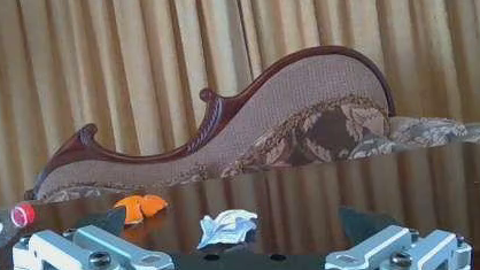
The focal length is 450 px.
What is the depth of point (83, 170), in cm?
200.3
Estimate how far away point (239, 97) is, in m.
2.039
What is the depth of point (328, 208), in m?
0.582
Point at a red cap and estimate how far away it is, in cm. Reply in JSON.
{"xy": [22, 214], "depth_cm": 64.0}
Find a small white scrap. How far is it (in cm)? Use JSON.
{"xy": [231, 225], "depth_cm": 51.5}
